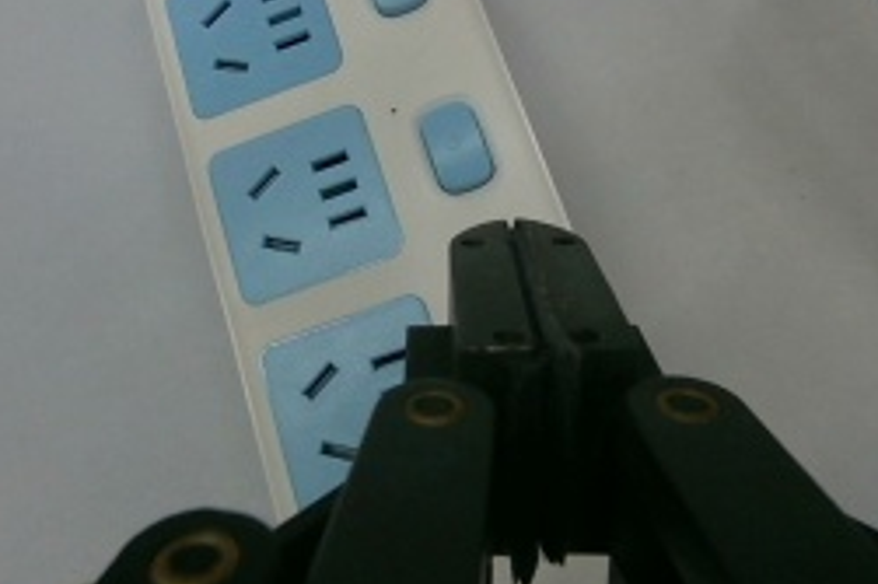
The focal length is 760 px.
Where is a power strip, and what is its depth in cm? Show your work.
Location: (362, 152)
Opposite edges: (200, 221), (529, 136)
Apparent size = √((529 - 200)² + (221 - 136)²) = 340 px
Physical size ≈ 7.0 cm
Distance = focal length · physical size / apparent size = 760 · 7.0 / 340 = 15.6 cm
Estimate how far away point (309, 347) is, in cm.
14.7
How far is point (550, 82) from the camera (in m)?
0.19
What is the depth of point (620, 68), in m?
0.19
